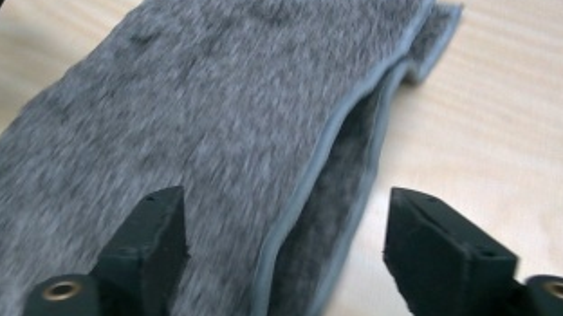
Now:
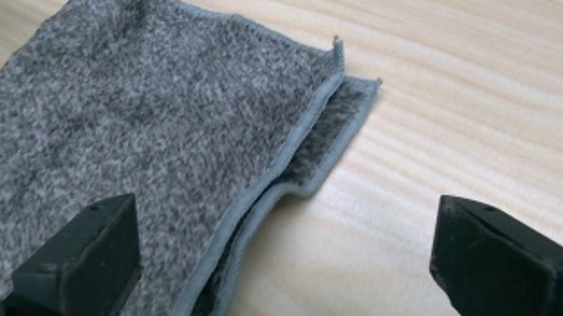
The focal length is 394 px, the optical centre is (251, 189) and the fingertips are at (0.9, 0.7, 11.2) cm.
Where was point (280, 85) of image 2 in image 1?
out of view
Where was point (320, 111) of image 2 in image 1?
[425, 17]
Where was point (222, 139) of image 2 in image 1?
[355, 32]
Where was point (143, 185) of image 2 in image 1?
[291, 65]
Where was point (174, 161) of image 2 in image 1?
[315, 48]
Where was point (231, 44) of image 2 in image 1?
out of view
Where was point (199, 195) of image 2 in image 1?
[343, 68]
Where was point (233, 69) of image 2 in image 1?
out of view
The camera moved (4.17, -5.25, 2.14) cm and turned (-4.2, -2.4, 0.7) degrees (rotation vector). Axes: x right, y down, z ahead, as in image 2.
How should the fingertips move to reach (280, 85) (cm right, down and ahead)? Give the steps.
Same point in image 1: out of view, so can't triangulate
Depth ≈ 16.4 cm
Right of the camera = (x − centre x) × depth / focal length = (280 − 251) × 16.4 / 394 = 1.2 cm
Down from the camera = (y − centre y) × depth / focal length = (85 − 189) × 16.4 / 394 = -4.3 cm
From the fingertips = (right, down, depth) − fingertips = (1.2, -4.3, 16.4) − (0.9, 0.7, 11.2) = (0.3, -5.0, 5.2) cm
Between the fingers? no
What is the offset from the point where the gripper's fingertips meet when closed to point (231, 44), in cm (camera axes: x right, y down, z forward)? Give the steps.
Same point in image 1: out of view, so can't triangulate
Depth ≈ 17.2 cm
Right of the camera = (x − centre x) × depth / focal length = (231 − 251) × 17.2 / 394 = -0.9 cm
Down from the camera = (y − centre y) × depth / focal length = (44 − 189) × 17.2 / 394 = -6.3 cm
From the fingertips = (right, down, depth) − fingertips = (-0.9, -6.3, 17.2) − (0.9, 0.7, 11.2) = (-1.8, -7.0, 6.0) cm
Between the fingers? no
